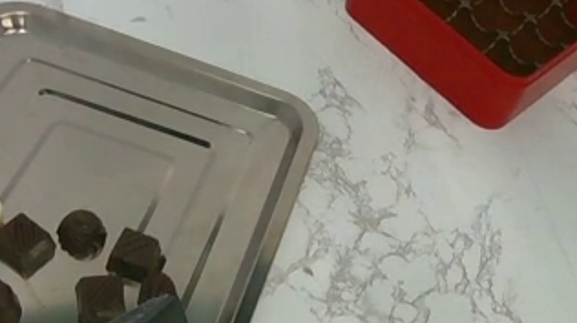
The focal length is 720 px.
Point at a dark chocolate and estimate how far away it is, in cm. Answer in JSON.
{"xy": [99, 292], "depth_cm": 41.5}
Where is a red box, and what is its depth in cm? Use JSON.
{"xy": [477, 6], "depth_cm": 61.4}
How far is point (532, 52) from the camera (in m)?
0.604
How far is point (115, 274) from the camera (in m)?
0.439
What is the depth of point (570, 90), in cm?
65.9
